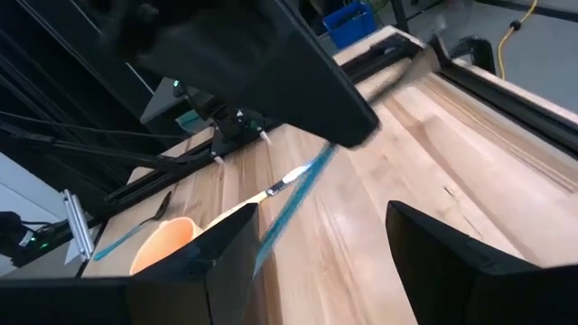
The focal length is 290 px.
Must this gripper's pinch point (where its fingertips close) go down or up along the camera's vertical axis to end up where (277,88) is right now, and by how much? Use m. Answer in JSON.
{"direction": "up", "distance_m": 0.040}

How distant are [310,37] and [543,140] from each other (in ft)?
1.10

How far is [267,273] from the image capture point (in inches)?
13.61

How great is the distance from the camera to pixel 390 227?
0.327 ft

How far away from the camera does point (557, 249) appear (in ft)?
0.75

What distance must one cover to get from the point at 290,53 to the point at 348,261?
0.27 meters

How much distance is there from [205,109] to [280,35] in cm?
49.2

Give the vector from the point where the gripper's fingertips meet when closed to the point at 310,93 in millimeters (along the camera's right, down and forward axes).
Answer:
(-6, -38, -26)

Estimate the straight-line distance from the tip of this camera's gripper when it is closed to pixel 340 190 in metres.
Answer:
0.28

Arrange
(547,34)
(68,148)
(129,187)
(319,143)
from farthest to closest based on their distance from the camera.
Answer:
(547,34) → (129,187) → (68,148) → (319,143)

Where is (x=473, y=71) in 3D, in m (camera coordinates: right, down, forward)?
(0.250, -0.128, 0.406)

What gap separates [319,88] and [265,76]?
0.051ft

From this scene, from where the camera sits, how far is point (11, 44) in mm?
2181

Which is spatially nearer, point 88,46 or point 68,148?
point 68,148

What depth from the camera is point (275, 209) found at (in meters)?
0.42

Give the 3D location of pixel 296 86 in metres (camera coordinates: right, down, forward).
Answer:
(0.001, -0.022, 0.083)

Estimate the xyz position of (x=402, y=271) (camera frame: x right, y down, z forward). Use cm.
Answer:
(3.4, 3.4, 9.2)

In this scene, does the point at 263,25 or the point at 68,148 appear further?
the point at 68,148

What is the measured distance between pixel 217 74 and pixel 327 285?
269 millimetres

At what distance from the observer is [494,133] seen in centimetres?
33.6

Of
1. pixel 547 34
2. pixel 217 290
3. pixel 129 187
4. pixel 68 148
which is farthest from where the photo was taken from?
pixel 547 34

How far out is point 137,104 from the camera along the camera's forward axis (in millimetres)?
2693

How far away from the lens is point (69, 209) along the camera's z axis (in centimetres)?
60.4

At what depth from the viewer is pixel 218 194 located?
0.52 meters

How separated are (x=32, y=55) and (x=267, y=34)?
3.09 metres

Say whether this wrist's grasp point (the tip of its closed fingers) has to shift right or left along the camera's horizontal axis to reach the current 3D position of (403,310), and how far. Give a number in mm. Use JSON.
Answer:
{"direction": "right", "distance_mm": 83}
